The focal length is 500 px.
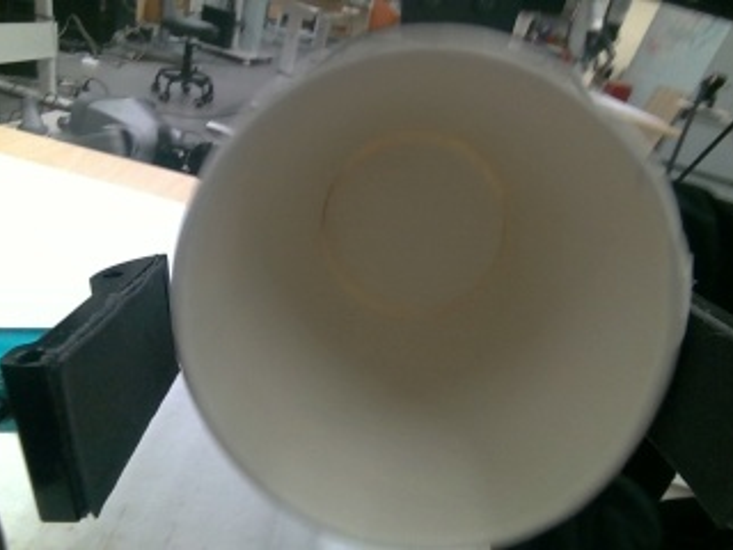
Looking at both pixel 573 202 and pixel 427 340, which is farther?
pixel 427 340

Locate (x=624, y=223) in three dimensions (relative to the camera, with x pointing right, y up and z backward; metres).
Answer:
(0.044, 0.009, -0.088)

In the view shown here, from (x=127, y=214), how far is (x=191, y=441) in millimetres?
255

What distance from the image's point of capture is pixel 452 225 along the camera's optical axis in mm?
142

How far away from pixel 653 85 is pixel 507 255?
14.818 feet

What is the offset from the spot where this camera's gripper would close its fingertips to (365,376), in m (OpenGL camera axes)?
(-0.003, -0.018, -0.009)

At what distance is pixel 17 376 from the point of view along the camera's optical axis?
6.2 centimetres

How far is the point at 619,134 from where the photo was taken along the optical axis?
0.260ft

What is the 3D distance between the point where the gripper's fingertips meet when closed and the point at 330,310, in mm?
27

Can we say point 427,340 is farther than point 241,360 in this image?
Yes

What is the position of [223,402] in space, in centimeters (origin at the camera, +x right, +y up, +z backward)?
(-2.5, -2.2, -8.6)

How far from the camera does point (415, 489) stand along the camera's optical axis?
9.3cm

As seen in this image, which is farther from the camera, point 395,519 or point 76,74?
point 76,74

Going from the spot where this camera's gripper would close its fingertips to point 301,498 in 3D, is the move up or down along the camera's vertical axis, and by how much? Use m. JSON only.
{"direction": "down", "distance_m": 0.031}

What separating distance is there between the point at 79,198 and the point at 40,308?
0.551ft

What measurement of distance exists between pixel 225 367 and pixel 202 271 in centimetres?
1.8

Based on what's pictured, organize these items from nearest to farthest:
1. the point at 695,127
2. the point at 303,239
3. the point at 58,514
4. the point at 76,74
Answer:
the point at 58,514
the point at 303,239
the point at 695,127
the point at 76,74

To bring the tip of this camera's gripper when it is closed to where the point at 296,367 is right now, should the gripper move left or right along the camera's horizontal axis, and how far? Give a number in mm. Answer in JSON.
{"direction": "left", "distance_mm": 18}

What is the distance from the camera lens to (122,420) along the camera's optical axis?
7.7 cm

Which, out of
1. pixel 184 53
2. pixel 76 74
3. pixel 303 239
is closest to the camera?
pixel 303 239

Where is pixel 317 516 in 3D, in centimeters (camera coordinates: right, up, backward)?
(-0.8, -4.1, -8.4)

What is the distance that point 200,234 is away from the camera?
0.081 m

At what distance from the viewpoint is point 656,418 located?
3.52 inches

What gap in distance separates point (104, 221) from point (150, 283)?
1.220 feet

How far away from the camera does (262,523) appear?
22.4cm

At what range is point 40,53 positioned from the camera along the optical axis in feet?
6.976
